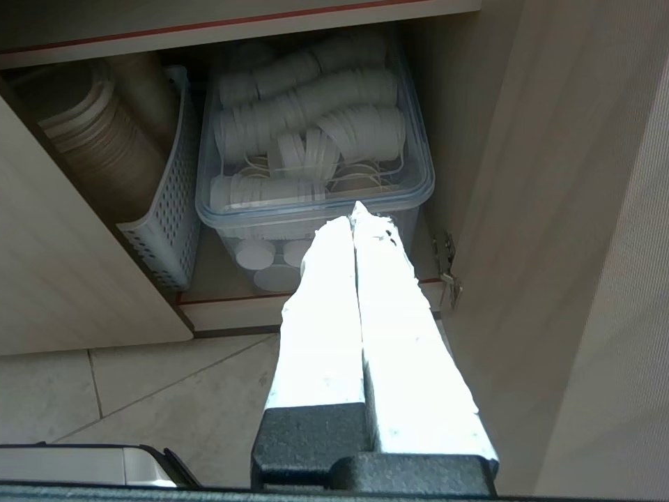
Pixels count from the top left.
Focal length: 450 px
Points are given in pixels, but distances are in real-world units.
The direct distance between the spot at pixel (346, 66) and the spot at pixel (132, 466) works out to 24.6 inches.
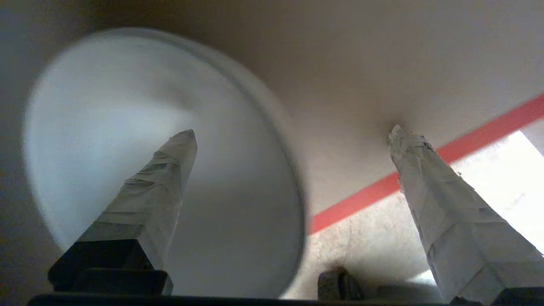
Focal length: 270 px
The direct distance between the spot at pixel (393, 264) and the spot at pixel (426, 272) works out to 2.9 inches.
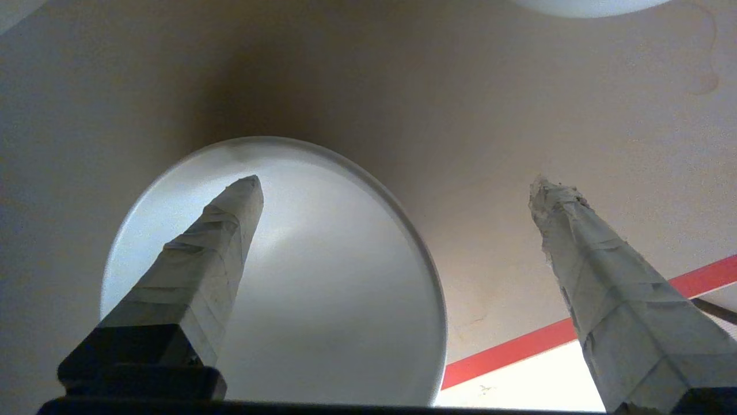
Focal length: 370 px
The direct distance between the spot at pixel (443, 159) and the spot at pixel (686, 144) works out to 3.8 inches.
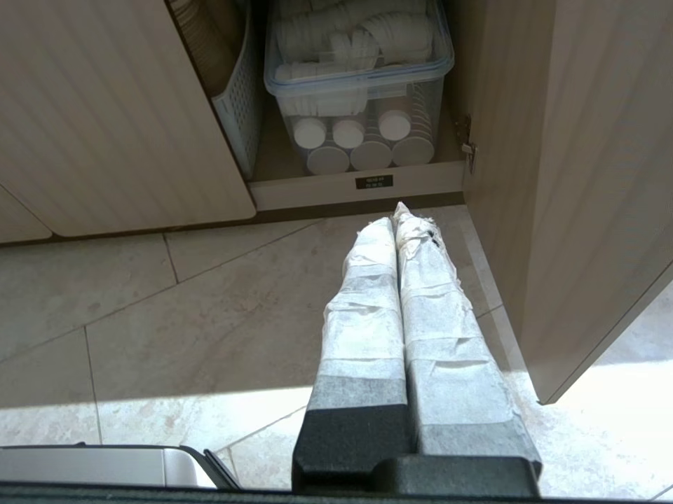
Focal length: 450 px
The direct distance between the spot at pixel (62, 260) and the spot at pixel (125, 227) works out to 7.1 inches.
